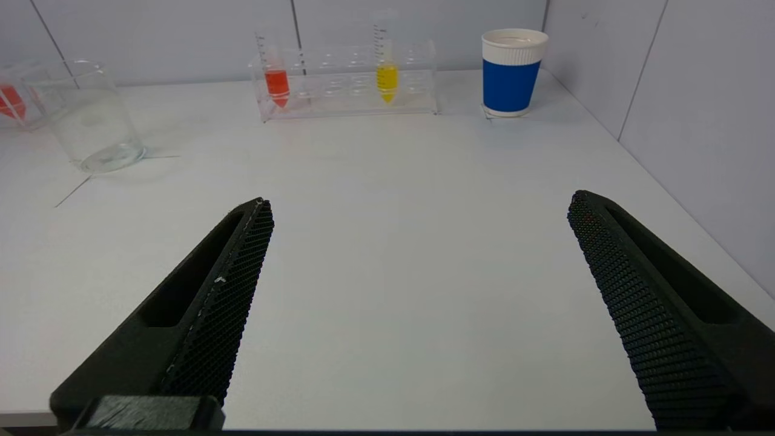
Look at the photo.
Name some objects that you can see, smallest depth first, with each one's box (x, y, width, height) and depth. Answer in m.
clear glass beaker: [22, 59, 123, 114]; 0.403 m
blue paper cup: [482, 28, 67, 89]; 0.447 m
yellow liquid test tube: [377, 62, 22, 42]; 0.503 m
red liquid test tube: [265, 69, 24, 39]; 0.509 m
clear test tube rack: [249, 40, 190, 82]; 0.631 m

